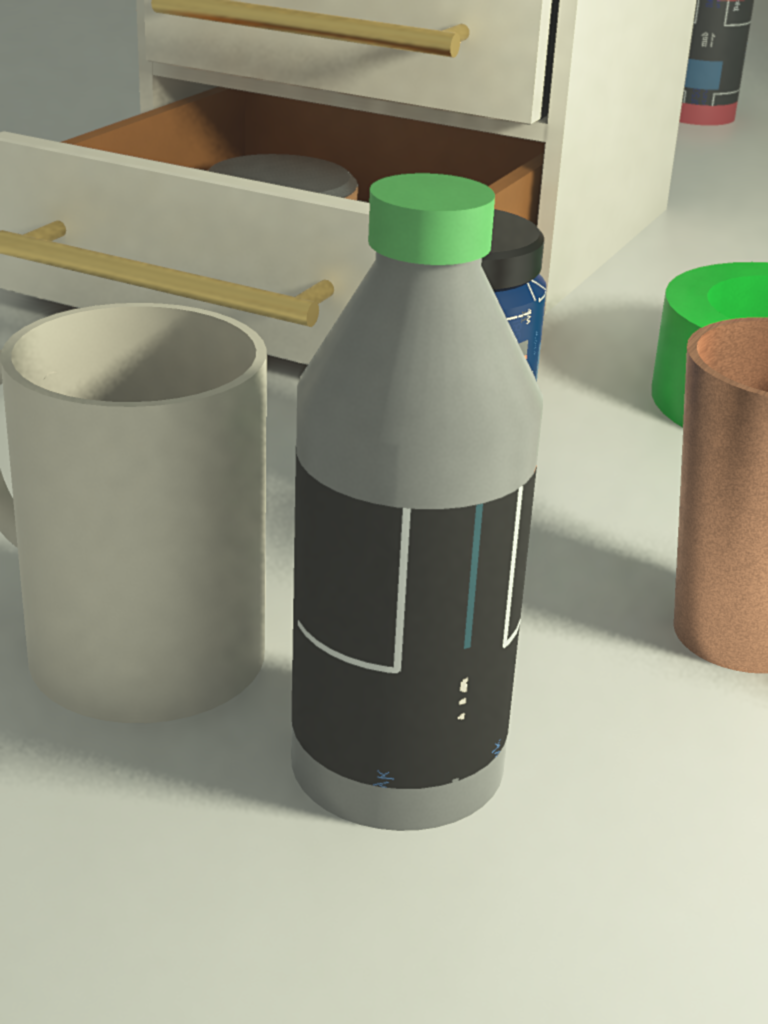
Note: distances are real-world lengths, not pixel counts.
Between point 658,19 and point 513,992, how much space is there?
0.602 meters

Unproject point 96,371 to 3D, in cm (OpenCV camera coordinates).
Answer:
(-9.1, -4.4, 46.0)

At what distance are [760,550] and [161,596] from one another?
0.185m

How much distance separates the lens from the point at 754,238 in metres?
0.878

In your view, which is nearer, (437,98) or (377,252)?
(377,252)

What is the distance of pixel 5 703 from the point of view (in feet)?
1.470

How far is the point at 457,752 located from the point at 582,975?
0.221 ft

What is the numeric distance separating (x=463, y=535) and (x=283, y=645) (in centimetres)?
13.7

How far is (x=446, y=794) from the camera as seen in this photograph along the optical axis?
0.403 m

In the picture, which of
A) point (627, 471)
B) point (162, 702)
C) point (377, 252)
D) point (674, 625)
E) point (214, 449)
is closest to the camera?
point (377, 252)

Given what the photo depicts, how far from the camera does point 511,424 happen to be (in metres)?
0.355

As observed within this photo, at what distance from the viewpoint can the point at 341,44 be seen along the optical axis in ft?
2.389

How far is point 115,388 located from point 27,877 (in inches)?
6.25

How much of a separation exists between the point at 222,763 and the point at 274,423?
0.229m

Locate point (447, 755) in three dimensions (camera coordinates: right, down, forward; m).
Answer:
(0.017, 0.066, 0.396)

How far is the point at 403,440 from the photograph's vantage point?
1.139 ft

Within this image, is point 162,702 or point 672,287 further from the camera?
point 672,287

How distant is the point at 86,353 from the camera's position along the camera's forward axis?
0.455 meters

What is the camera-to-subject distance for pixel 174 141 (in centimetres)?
81.0

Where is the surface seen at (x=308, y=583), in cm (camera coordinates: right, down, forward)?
(-2.0, 1.9, 38.4)

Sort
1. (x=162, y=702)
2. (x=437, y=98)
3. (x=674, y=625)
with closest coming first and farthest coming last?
1. (x=162, y=702)
2. (x=674, y=625)
3. (x=437, y=98)

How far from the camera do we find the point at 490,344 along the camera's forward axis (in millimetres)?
353
